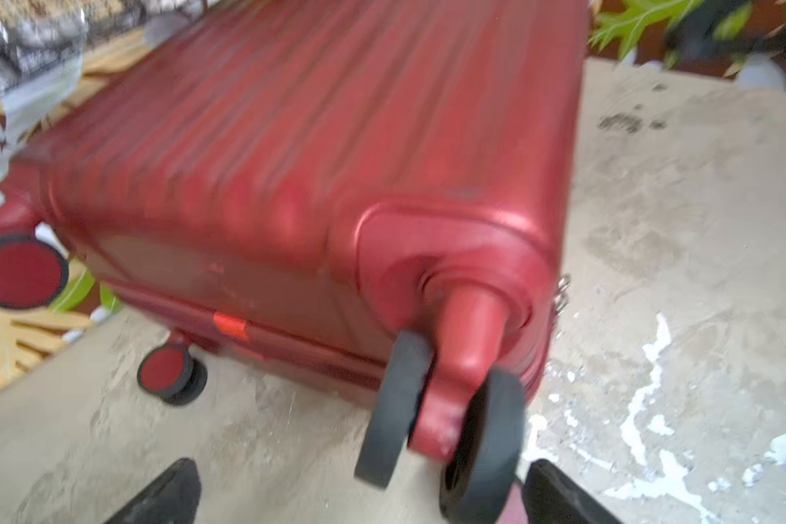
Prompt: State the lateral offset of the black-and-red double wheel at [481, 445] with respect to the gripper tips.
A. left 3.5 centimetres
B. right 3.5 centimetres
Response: B

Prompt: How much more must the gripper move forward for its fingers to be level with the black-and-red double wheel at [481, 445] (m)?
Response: 0.006 metres

